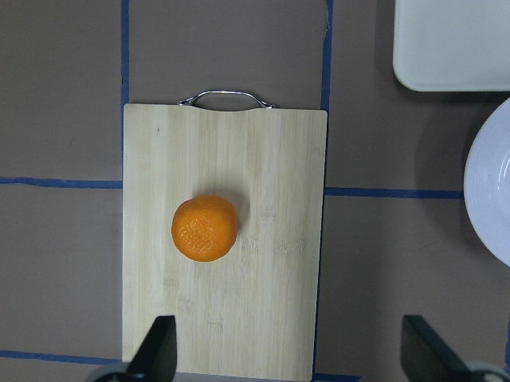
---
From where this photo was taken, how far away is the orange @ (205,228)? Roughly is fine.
Around 38 cm.
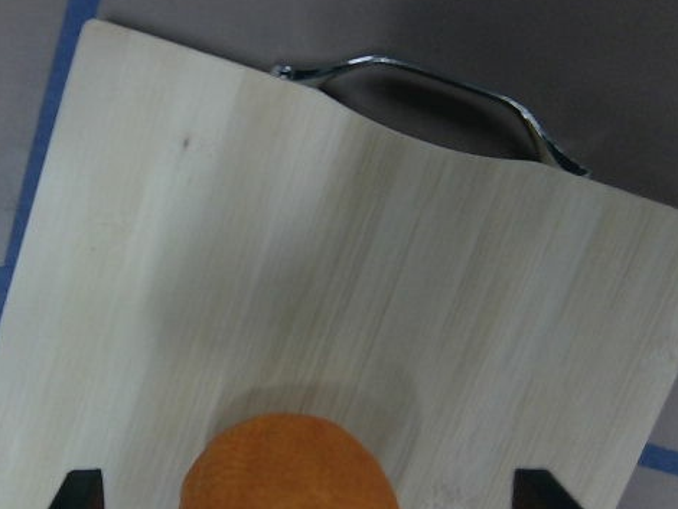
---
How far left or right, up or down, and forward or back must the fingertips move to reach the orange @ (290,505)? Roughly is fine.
Left: 0 cm, down: 2 cm, forward: 2 cm.
